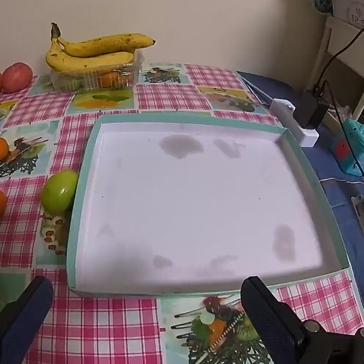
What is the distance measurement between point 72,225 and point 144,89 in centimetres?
31.5

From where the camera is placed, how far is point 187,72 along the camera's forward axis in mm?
496

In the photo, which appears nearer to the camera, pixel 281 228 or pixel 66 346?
pixel 66 346

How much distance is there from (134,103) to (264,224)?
0.278 meters

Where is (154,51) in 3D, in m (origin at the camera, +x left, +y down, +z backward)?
(0.055, -0.329, -0.496)

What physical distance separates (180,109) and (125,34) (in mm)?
205

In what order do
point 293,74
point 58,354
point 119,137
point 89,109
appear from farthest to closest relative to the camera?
point 293,74, point 89,109, point 119,137, point 58,354

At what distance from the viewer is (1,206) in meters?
0.194

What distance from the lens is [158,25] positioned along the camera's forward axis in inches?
17.77

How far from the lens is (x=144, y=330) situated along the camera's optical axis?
0.158 meters

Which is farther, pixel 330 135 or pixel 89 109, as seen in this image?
pixel 330 135

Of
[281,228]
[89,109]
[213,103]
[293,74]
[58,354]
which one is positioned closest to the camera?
[58,354]

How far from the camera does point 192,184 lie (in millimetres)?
266

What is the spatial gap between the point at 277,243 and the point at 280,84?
0.525 metres

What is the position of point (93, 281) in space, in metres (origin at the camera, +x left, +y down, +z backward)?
(0.078, 0.088, -0.178)

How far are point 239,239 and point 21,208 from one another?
24.9 cm

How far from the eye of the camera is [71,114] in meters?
0.327

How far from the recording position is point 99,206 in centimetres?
22.9

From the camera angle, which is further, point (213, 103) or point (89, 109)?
point (213, 103)

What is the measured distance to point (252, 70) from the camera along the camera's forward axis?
0.572 metres

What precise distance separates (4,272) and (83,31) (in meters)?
0.528

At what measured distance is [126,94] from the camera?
389 millimetres

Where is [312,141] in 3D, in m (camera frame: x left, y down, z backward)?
(-0.248, -0.083, -0.374)
